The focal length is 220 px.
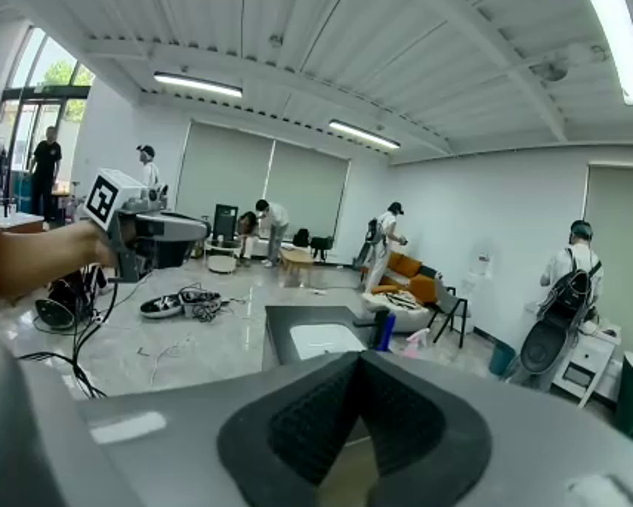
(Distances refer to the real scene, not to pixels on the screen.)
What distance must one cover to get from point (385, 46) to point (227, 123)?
389.5cm

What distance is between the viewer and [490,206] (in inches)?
110.10

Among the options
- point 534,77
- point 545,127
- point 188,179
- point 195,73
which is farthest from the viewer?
point 188,179

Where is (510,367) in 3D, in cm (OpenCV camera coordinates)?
(210.1, 134.2, 177.8)

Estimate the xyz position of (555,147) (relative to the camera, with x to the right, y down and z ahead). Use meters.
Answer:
(3.132, -1.421, 1.744)

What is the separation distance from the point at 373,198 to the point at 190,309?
4.842 m

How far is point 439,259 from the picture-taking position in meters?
3.761

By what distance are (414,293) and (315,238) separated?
2.858m

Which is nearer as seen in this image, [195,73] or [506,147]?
[506,147]

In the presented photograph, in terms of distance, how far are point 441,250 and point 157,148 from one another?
6245 millimetres

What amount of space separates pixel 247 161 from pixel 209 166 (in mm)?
855

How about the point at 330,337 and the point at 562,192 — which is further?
the point at 562,192

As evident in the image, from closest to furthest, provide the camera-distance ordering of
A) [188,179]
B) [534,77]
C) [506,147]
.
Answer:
[534,77] < [506,147] < [188,179]

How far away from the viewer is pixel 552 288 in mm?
1251

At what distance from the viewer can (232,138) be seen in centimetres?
458.5

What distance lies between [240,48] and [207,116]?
2.643 m

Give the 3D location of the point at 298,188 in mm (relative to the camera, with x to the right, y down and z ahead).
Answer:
(-464, -1537, 5213)

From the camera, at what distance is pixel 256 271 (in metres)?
4.424

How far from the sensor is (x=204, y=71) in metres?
2.652

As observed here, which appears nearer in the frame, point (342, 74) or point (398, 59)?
point (398, 59)

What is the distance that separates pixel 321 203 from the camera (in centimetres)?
542.4

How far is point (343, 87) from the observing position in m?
2.614

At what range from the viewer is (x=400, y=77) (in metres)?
2.012
